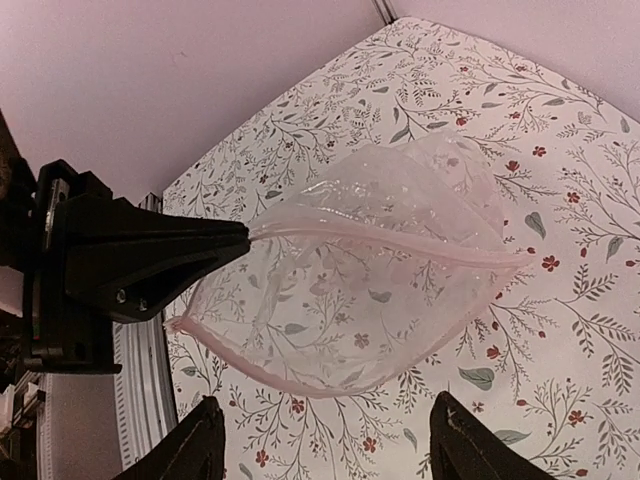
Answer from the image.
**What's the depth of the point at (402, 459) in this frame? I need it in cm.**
Around 24.8 centimeters.

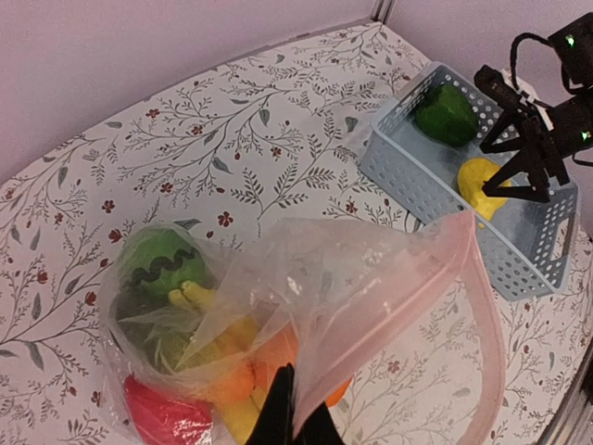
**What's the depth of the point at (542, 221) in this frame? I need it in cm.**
Around 37.6 centimeters.

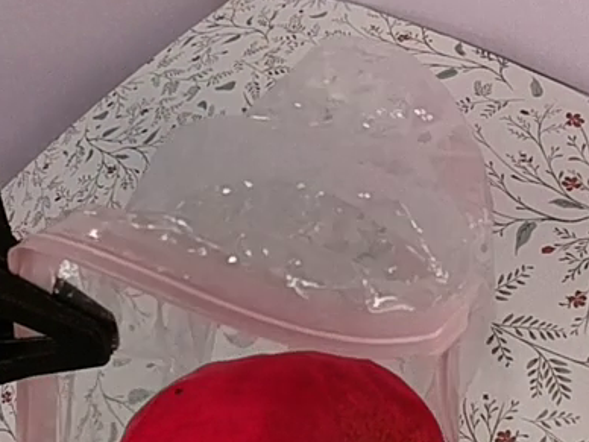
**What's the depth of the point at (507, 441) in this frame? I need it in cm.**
Around 29.6 centimeters.

